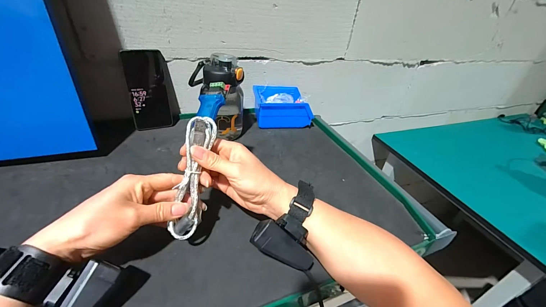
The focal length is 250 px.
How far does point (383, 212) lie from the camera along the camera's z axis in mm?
408

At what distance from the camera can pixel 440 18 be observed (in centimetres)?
74.7

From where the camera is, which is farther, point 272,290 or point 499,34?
point 499,34

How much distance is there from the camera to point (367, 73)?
74.4cm

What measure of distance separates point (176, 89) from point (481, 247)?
1.79 metres

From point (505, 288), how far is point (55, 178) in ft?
3.36

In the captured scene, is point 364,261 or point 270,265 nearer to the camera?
point 364,261

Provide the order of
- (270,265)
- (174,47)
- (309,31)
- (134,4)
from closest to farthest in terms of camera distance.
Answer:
(270,265)
(134,4)
(174,47)
(309,31)

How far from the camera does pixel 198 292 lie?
0.28 meters

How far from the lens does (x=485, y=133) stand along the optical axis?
1.11 metres

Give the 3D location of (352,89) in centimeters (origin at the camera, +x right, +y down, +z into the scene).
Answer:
(24.4, -19.6, 75.9)

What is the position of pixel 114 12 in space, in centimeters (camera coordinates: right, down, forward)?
(-28.6, -25.5, 44.7)

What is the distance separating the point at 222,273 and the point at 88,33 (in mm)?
490

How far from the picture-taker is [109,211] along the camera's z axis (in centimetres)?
23.9

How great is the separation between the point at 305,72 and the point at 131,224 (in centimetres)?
55.7

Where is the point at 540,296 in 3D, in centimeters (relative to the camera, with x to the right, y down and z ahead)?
(81.9, 43.7, 75.6)

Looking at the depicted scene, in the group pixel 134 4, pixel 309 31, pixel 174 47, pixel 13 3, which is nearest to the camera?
pixel 134 4

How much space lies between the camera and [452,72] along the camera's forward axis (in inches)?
35.67

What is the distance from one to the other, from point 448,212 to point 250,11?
5.565 ft

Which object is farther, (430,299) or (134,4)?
(134,4)

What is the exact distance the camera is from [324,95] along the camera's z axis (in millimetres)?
733

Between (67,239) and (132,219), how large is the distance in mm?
51

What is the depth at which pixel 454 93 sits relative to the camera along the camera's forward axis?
984 mm
